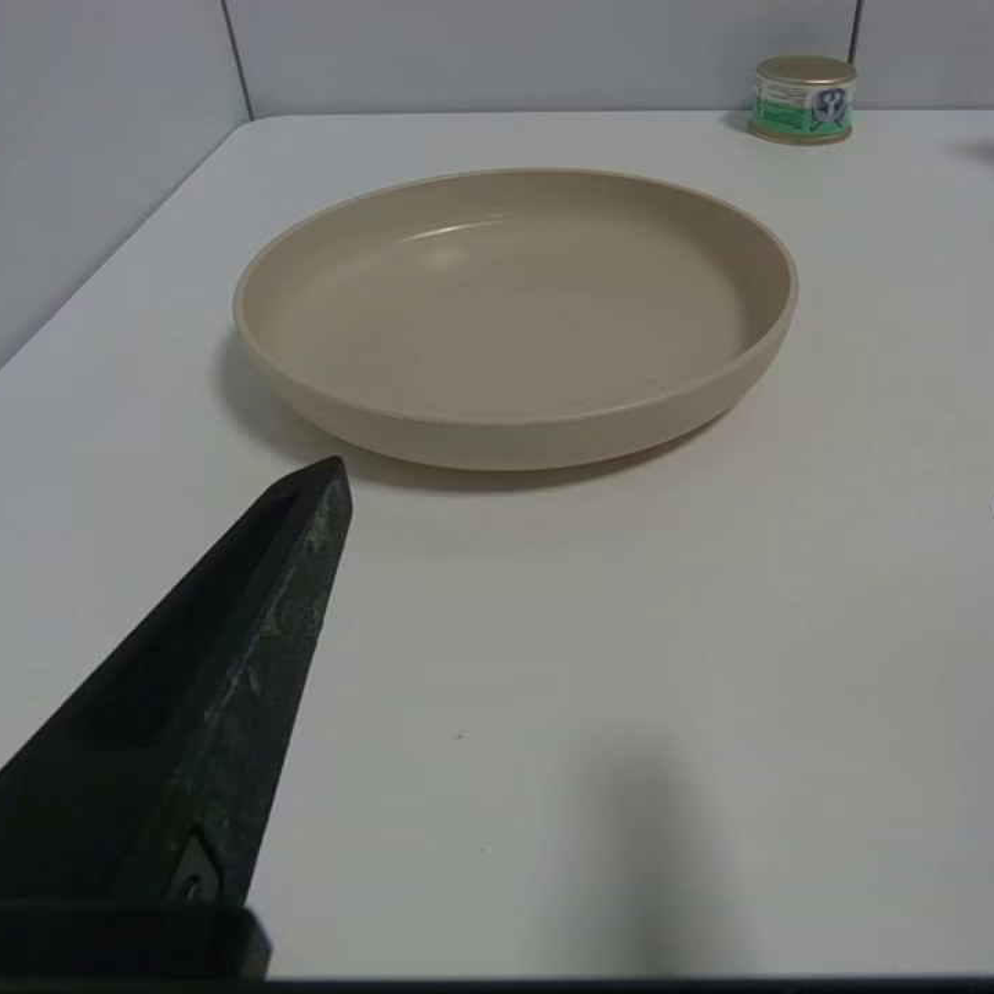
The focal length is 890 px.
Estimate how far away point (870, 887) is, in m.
0.190
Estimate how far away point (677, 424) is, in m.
0.289
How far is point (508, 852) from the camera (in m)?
0.198
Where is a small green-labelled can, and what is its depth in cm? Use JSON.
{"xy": [801, 115], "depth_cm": 53.7}
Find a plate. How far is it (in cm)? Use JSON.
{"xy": [512, 319], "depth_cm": 37.2}
